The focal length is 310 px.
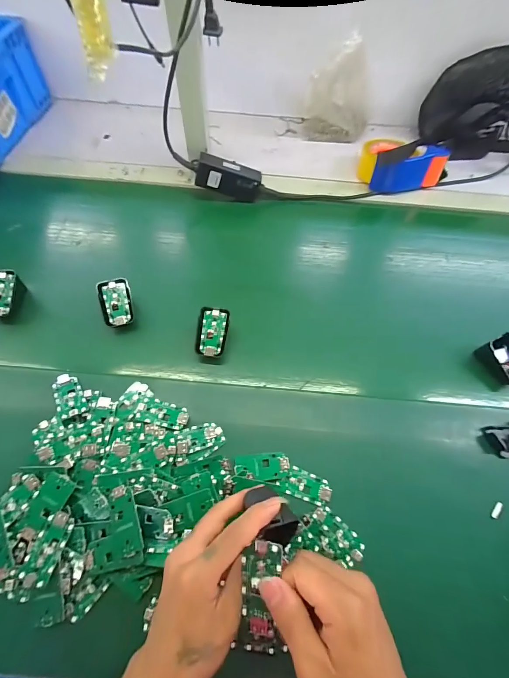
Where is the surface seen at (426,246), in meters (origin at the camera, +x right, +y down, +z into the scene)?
(0.372, -0.201, 0.680)

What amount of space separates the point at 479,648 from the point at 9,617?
1.562 ft

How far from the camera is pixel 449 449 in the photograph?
0.398m

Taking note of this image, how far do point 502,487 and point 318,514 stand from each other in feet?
0.757

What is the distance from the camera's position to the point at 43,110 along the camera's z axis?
0.725 meters

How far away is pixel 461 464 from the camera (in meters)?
0.391

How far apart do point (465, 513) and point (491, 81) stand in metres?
0.778

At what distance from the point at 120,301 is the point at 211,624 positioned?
386mm

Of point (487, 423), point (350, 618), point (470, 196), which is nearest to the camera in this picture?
point (350, 618)

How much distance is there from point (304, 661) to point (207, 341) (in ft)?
1.072

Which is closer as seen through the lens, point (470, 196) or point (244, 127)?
point (470, 196)

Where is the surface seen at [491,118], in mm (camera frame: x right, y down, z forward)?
(548, -512, 726)

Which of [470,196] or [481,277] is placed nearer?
[481,277]

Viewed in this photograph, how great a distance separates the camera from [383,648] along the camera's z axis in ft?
0.682

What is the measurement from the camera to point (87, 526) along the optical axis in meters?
0.327

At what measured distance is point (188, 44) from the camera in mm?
446

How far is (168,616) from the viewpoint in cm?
22.4

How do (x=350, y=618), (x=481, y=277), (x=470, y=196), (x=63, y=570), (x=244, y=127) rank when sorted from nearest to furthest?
(x=350, y=618), (x=63, y=570), (x=481, y=277), (x=470, y=196), (x=244, y=127)

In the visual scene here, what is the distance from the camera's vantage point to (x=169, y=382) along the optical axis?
1.369 feet

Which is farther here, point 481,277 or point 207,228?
point 207,228

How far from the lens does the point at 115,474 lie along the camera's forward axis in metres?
0.344

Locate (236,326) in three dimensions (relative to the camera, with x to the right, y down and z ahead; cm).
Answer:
(-4.5, -3.3, 80.2)

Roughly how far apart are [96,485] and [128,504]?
0.044 metres
